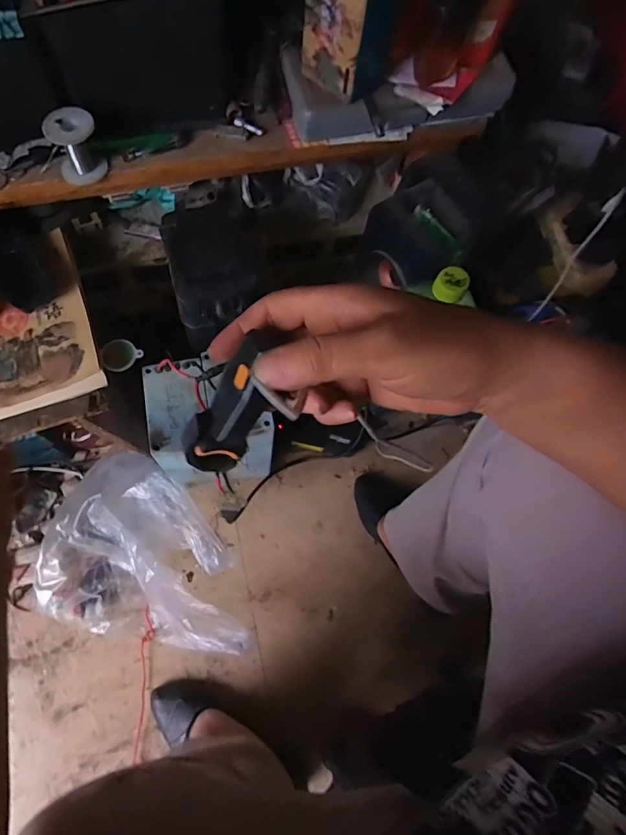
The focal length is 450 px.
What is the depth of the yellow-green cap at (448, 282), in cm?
44.1
